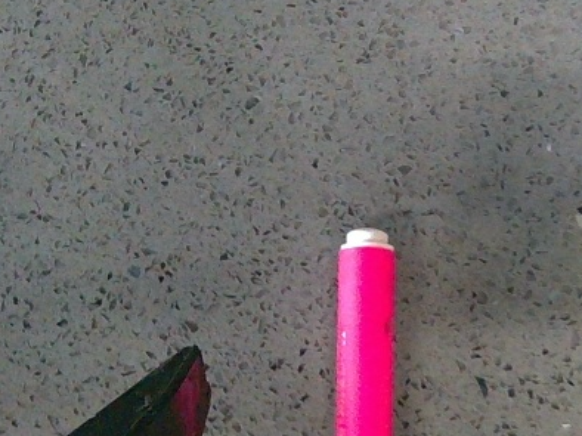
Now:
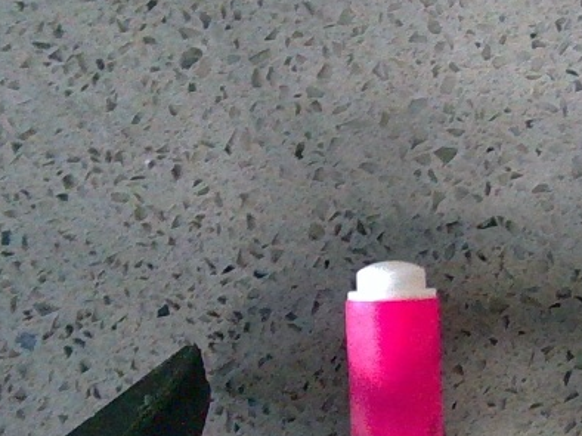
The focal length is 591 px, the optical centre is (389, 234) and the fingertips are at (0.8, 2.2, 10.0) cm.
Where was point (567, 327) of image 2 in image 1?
[473, 277]
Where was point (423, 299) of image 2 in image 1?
[386, 249]
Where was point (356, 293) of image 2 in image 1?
[346, 244]
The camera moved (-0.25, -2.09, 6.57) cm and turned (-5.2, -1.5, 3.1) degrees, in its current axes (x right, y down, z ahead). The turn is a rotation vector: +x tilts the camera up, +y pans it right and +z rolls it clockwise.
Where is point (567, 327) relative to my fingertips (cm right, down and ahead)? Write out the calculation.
Same point in image 1: (473, 277)
Lens distortion: small
Without the rotation = (473, 277) rotated by (5.2, 1.5, -3.1) degrees = (489, 218)
Disparity in y = 218 - 327 = -109 px
Pixels from centre = 218 - 234 = -16 px
Depth = (focal length * move down - pixels from centre * move ahead) / disparity = (591 * (-2.09) - (-16) * 6.57) / (-109) = (-1235.19 - (-105.12)) / (-109) = -1130.07 / (-109) = 10.4 cm
Right of the camera = (x - centre x) * depth / focal length = (567 - 389) * 10.4 / 591 = 3.1 cm
Down from the camera = (y - centre y) * depth / focal length = (327 - 234) * 10.4 / 591 = 1.6 cm
Offset = (right, down, depth) - fingertips = (3.1, 1.6, 10.4) - (0.8, 2.2, 10.0) = (2.3, -0.6, 0.4) cm
Would closing now pinch that exact spot? maybe
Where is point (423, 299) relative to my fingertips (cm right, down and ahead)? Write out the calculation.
Same point in image 1: (386, 249)
Lens distortion: small
Without the rotation = (386, 249) rotated by (5.2, 1.5, -3.1) degrees = (401, 195)
Disparity in y = 195 - 299 = -104 px
Pixels from centre = 195 - 234 = -39 px
Depth = (focal length * move down - pixels from centre * move ahead) / disparity = (591 * (-2.09) - (-39) * 6.57) / (-104) = (-1235.19 - (-256.23)) / (-104) = -978.96 / (-104) = 9.4 cm
Right of the camera = (x - centre x) * depth / focal length = (423 - 389) * 9.4 / 591 = 0.5 cm
Down from the camera = (y - centre y) * depth / focal length = (299 - 234) * 9.4 / 591 = 1.0 cm
Offset = (right, down, depth) - fingertips = (0.5, 1.0, 9.4) - (0.8, 2.2, 10.0) = (-0.3, -1.2, -0.6) cm
Would closing now pinch that exact spot? maybe
